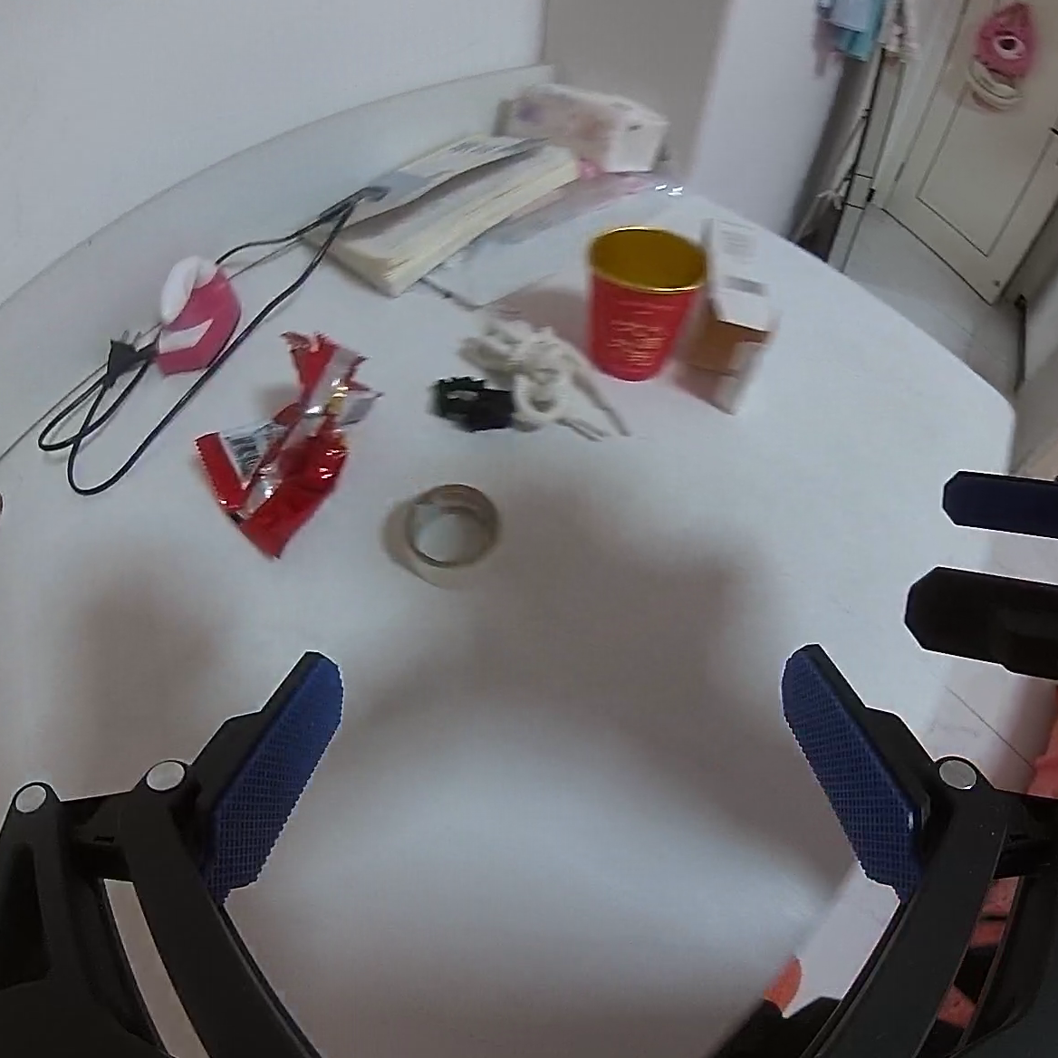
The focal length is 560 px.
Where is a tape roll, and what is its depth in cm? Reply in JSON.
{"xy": [446, 534], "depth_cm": 27.3}
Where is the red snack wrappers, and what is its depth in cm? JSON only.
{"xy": [290, 450], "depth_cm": 25.5}
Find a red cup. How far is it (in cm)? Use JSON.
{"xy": [643, 314], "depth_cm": 28.9}
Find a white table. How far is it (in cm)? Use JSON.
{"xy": [562, 795], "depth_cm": 21.4}
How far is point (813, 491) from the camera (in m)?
0.308
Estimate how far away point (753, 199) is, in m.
1.176
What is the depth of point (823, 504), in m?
0.304
